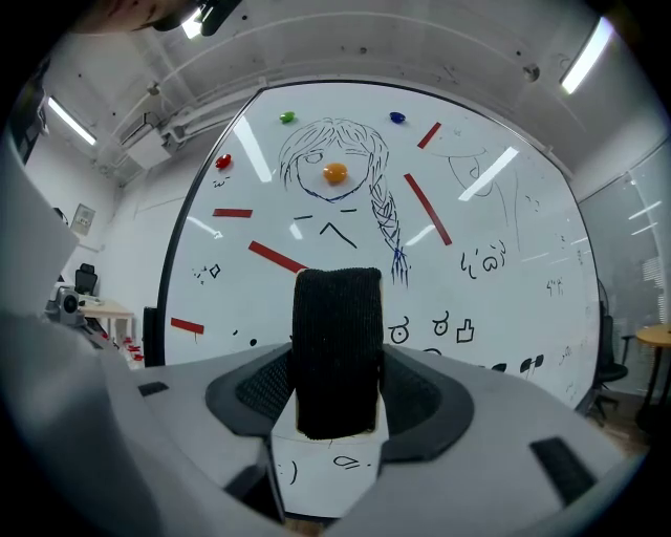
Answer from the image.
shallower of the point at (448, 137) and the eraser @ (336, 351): eraser @ (336, 351)
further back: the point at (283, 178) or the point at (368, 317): point at (283, 178)
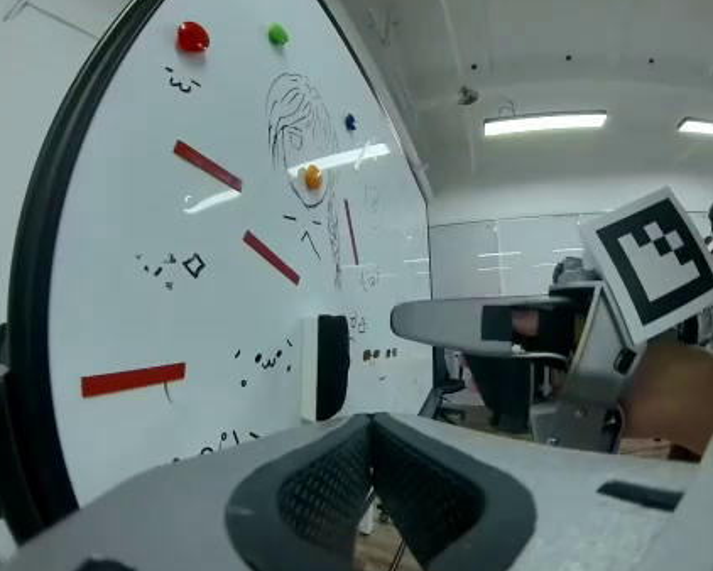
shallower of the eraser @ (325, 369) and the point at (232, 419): point at (232, 419)
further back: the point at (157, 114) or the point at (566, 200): point at (566, 200)
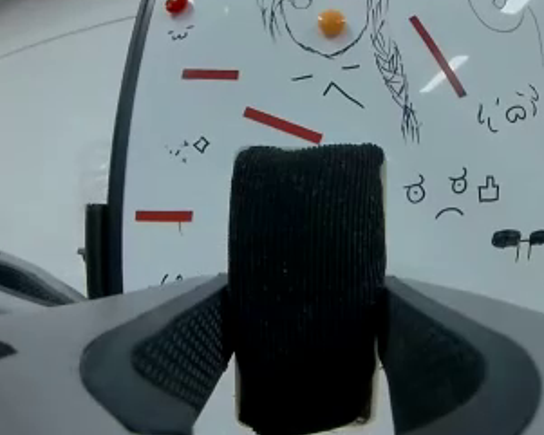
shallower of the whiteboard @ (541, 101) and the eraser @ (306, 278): eraser
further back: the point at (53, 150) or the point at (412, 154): point at (53, 150)
